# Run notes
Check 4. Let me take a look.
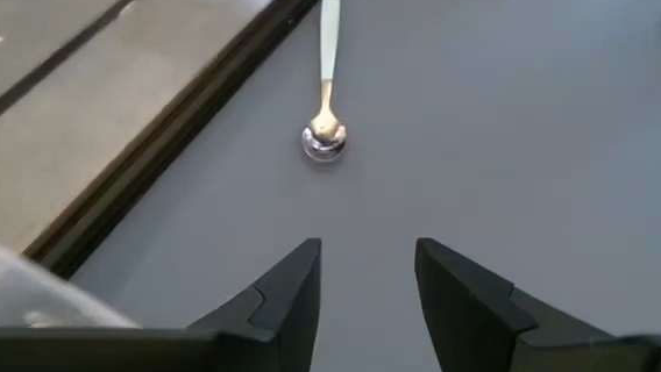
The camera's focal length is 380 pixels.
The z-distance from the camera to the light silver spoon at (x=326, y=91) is 10.4 in.
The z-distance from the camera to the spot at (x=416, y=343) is 7.5 in.
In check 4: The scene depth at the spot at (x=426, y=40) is 11.5 in.
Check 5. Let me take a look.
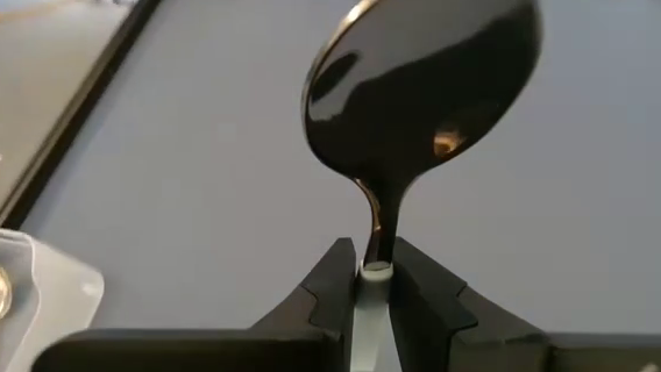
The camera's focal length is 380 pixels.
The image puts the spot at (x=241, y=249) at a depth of 12.6 in.
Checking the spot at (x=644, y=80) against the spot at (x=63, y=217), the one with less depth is the spot at (x=644, y=80).
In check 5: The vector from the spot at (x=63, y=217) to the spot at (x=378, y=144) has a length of 16.2 in.
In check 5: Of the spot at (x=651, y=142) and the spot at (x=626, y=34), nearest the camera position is the spot at (x=651, y=142).
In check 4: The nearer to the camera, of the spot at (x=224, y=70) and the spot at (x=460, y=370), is the spot at (x=460, y=370).
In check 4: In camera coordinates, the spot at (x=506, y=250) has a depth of 8.4 in.
